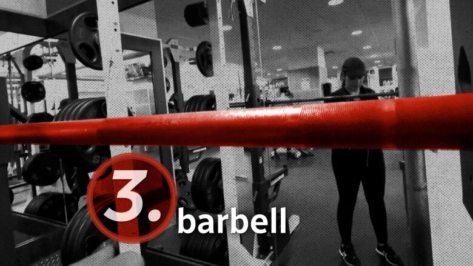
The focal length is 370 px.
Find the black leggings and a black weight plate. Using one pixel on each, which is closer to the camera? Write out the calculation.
Black leggings: at (350, 187), depth ≈ 288.7 cm
Black weight plate: at (91, 151), depth ≈ 250.4 cm
Comparison: 250.4 < 288.7
Closer: black weight plate
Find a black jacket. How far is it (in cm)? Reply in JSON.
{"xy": [353, 153], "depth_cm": 278.0}
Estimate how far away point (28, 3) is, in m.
2.98
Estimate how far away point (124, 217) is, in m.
2.01
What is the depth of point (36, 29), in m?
2.97
